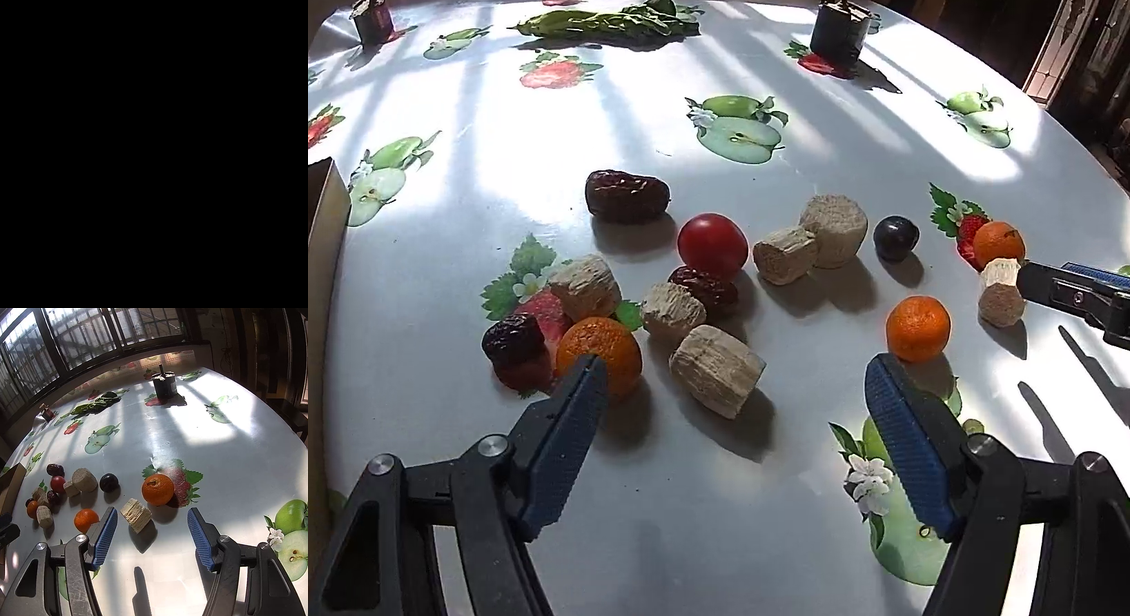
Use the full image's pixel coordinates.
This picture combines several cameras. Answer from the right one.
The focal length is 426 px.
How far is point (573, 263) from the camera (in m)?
0.168
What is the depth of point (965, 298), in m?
0.218
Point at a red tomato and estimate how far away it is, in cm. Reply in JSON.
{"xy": [714, 245], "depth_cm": 18.8}
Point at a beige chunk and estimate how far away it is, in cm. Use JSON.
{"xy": [717, 370], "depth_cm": 14.6}
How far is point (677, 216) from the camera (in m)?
0.228
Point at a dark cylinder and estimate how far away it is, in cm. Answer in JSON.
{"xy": [837, 29], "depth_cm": 39.0}
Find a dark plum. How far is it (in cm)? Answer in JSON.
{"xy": [897, 236], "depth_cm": 21.8}
